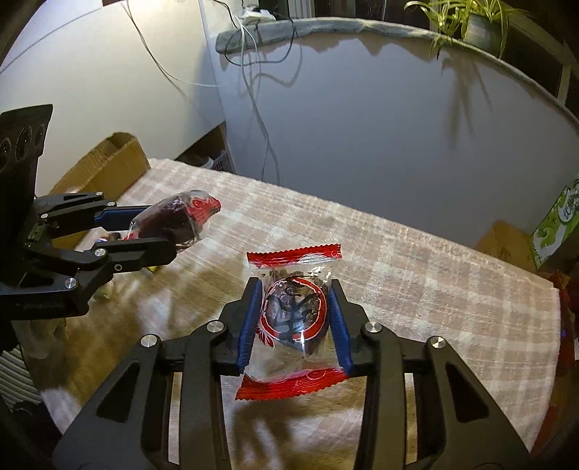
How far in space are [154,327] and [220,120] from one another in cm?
71.9

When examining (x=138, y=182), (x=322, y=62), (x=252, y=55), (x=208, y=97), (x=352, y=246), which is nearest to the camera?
(x=352, y=246)

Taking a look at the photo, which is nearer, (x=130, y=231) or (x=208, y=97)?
(x=130, y=231)

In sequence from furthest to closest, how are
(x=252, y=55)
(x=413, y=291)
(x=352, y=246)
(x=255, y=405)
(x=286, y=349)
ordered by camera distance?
1. (x=252, y=55)
2. (x=352, y=246)
3. (x=413, y=291)
4. (x=255, y=405)
5. (x=286, y=349)

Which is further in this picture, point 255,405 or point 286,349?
point 255,405

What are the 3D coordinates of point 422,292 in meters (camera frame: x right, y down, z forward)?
(0.105, 0.052, 0.150)

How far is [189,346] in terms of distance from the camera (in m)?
0.064

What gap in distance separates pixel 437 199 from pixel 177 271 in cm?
65.8

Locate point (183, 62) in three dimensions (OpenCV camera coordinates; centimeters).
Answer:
(-30.4, -46.9, 44.8)

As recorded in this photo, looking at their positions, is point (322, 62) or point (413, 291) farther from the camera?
point (322, 62)

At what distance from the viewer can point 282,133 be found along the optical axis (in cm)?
64.9

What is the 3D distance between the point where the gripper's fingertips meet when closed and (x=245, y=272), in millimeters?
64

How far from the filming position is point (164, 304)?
16.4cm

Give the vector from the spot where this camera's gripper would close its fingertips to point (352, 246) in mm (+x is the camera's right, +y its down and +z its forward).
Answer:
(52, -21, 56)

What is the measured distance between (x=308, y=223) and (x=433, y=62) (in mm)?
472

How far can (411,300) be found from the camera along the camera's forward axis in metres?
0.148

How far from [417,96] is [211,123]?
621mm

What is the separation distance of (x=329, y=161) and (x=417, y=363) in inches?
25.29

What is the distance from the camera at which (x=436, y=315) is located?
13.6 cm

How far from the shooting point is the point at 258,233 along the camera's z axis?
20.4 cm

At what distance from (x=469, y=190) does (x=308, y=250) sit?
60.7 cm

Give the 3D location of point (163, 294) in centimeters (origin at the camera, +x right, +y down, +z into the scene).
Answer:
(-11.4, 6.1, 17.0)

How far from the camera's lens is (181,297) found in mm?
168

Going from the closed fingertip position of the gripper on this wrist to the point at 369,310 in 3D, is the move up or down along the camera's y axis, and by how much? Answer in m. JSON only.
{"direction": "down", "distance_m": 0.025}

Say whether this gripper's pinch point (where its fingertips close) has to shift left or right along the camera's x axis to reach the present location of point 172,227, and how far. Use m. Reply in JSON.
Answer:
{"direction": "left", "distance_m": 0.071}

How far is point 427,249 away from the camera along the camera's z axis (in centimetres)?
17.3

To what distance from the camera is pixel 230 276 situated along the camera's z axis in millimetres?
179
